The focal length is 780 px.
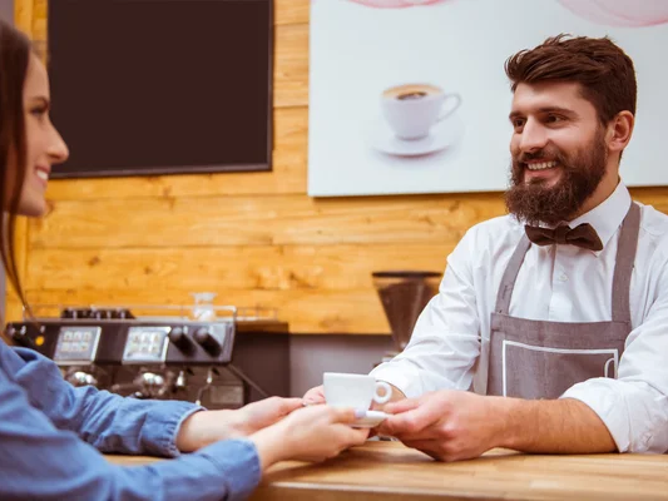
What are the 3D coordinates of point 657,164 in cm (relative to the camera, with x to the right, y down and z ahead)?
(95, -25, 230)

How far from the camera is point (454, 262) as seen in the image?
193 cm

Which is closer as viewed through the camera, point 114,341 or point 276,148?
point 114,341

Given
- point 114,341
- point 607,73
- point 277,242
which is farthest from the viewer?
point 277,242

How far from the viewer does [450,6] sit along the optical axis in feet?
8.24

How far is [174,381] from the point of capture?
2.26 m

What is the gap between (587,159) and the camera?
176cm

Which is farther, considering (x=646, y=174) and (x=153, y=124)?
(x=153, y=124)

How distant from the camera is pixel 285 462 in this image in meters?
1.04

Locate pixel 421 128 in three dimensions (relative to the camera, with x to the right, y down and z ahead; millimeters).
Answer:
(285, -397, 2539)

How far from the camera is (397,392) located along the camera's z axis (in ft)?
5.13

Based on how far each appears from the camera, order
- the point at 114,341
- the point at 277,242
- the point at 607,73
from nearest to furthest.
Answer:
the point at 607,73
the point at 114,341
the point at 277,242

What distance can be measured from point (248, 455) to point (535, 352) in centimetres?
96

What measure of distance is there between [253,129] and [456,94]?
0.71 m

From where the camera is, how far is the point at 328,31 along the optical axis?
2617 millimetres

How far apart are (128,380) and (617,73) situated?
5.54 feet

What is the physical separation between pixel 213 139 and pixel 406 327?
996 mm

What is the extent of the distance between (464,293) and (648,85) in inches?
38.2

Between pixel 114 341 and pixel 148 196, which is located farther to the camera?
pixel 148 196

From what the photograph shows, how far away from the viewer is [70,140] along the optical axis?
115 inches

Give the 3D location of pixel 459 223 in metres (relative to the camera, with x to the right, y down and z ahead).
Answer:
(0.40, -0.09, 2.49)

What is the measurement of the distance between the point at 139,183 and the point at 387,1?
1082mm

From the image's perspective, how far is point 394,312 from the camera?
2336mm
